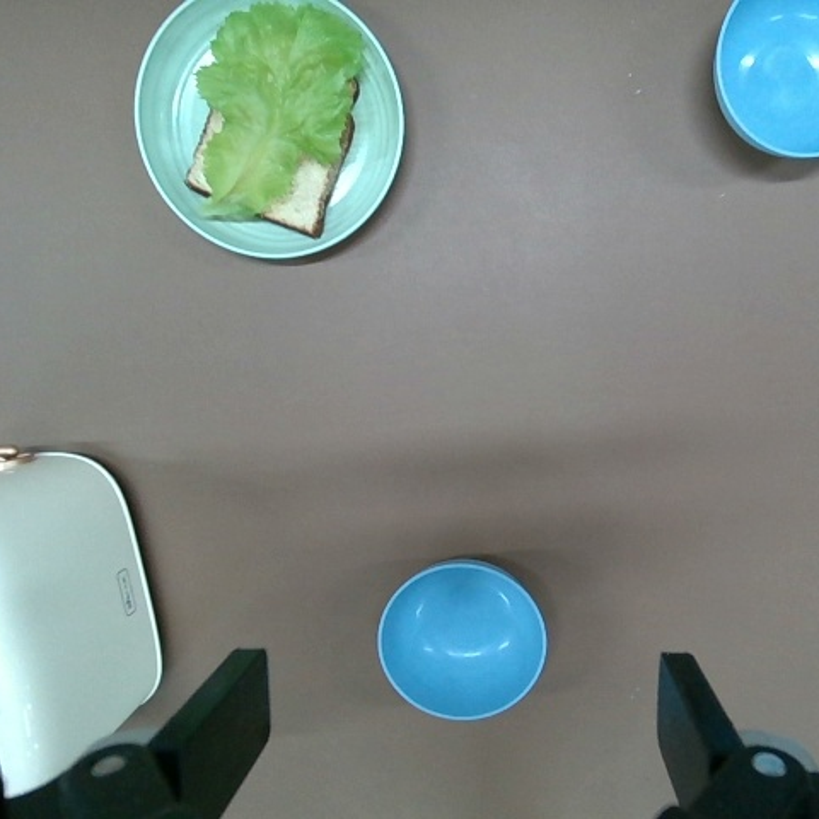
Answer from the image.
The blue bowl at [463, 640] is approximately 13.1 cm in width.
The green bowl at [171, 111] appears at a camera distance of 50.0 cm.
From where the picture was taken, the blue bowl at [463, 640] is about 57.0 cm away.
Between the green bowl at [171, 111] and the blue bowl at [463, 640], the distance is 48.4 cm.
